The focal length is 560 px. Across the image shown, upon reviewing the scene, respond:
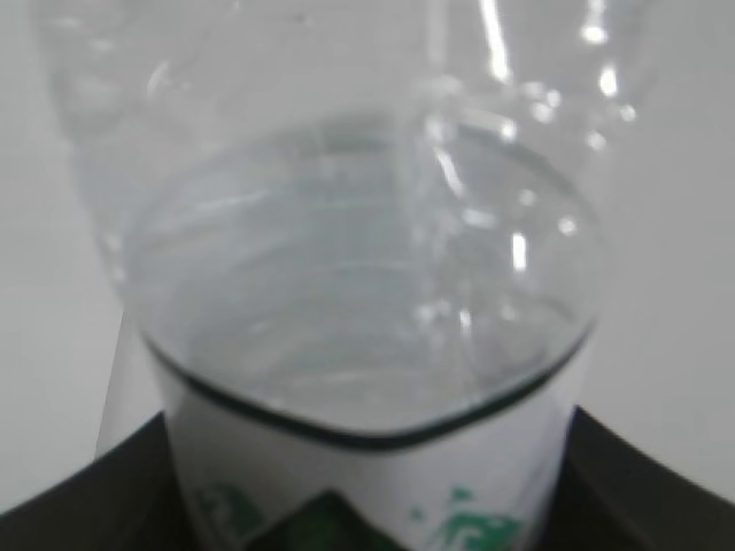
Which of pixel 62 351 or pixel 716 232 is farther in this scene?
pixel 62 351

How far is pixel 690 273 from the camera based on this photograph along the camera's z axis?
34.2 cm

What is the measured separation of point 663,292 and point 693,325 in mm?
25

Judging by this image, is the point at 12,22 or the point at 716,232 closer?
the point at 716,232

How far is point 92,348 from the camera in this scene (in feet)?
1.637

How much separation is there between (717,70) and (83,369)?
0.522 meters

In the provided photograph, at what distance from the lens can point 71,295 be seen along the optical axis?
47.5 cm

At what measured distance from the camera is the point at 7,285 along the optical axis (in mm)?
412

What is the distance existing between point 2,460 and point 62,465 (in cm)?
6.1

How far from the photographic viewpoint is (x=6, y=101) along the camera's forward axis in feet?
1.398

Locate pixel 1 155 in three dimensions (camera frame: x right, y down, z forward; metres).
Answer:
(-0.271, -0.073, 0.418)

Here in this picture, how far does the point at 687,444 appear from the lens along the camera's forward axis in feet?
1.094

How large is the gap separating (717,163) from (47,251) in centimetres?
48.4

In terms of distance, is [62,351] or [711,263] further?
[62,351]

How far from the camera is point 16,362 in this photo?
1.361 ft

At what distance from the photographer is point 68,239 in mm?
480

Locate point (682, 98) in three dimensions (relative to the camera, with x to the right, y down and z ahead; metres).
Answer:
(0.201, -0.101, 0.365)

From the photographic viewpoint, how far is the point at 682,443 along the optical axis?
33.4 cm

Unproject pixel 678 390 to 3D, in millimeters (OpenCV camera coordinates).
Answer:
(182, 80, 335)

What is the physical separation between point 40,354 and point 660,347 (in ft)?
1.446

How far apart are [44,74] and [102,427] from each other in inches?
11.88
